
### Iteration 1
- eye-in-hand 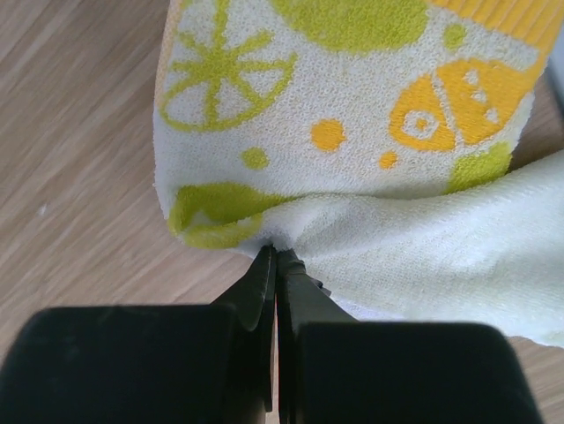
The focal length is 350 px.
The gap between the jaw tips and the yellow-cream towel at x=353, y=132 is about 0.06 m.

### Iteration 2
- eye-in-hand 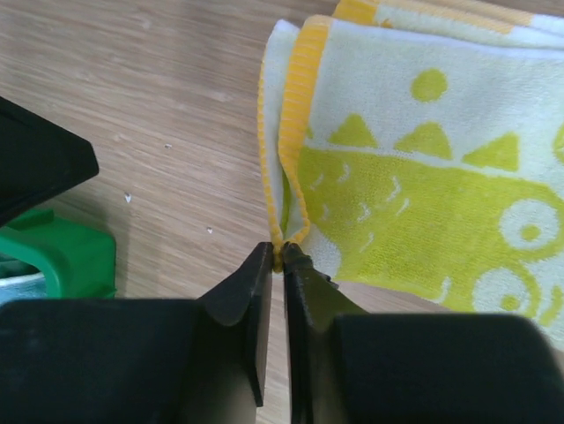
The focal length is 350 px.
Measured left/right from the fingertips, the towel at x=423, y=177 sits 0.07 m right.
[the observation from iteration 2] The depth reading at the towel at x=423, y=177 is 0.16 m.
